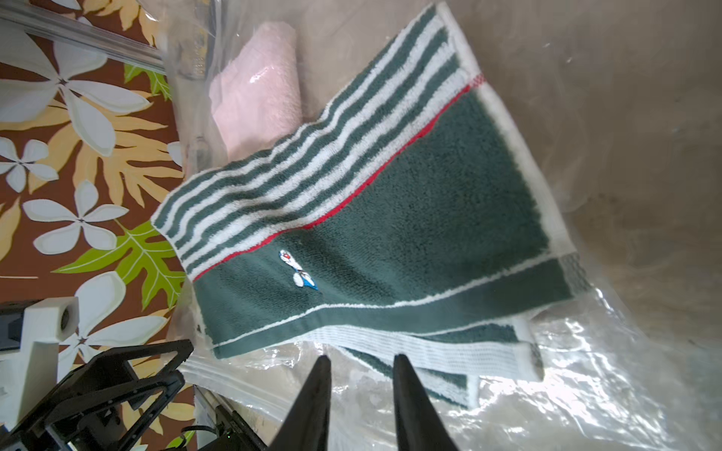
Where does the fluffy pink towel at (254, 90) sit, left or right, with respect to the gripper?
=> Left
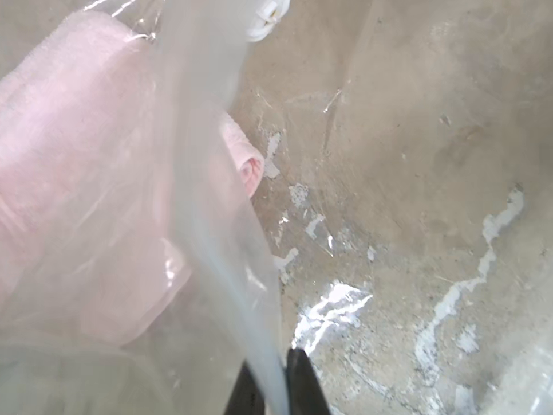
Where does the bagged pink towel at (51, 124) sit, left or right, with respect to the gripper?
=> Left
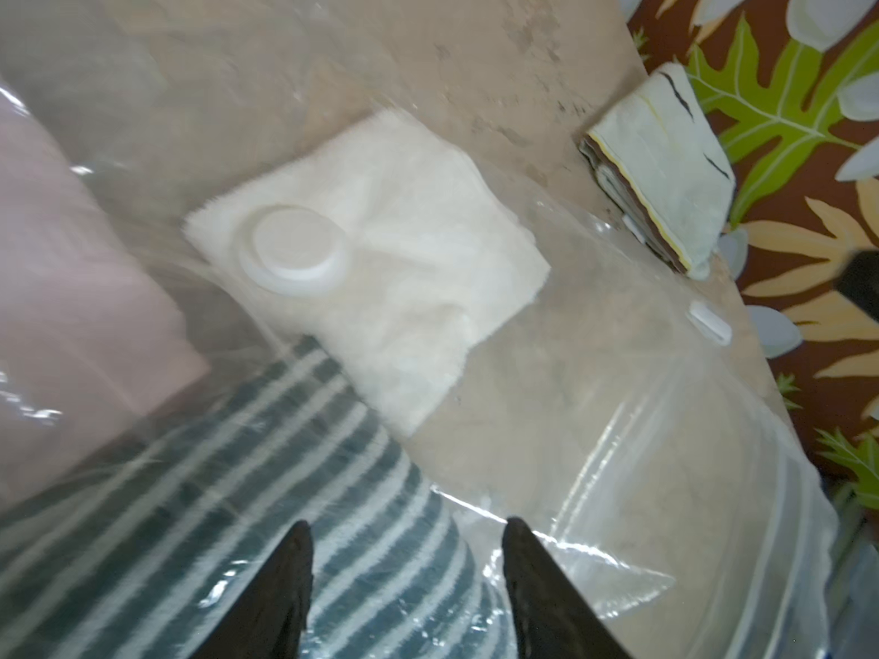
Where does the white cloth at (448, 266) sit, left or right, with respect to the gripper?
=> Right
